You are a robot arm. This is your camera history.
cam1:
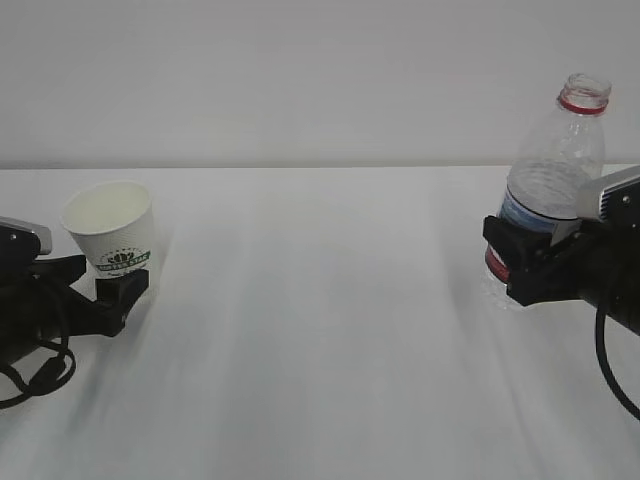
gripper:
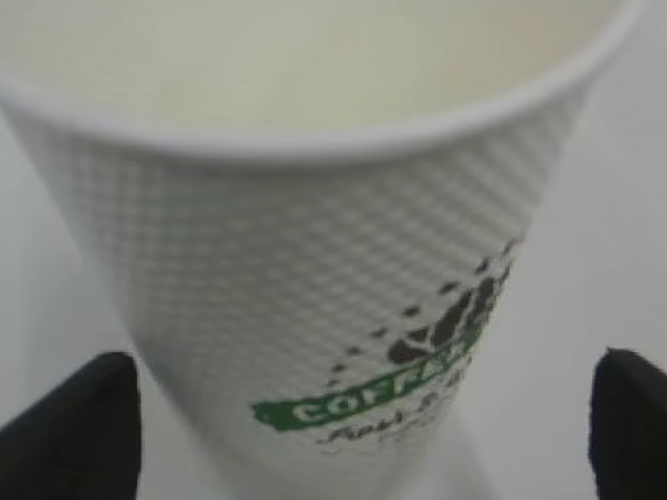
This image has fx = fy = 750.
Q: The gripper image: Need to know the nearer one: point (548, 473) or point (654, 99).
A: point (548, 473)
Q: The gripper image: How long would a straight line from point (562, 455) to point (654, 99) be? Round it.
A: around 15 centimeters
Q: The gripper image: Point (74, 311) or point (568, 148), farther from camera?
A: point (568, 148)
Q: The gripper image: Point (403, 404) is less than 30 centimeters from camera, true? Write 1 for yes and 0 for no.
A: 1
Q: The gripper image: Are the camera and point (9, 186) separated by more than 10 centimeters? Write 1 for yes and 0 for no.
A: 1
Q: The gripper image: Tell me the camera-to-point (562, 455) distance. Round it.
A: around 17 centimeters
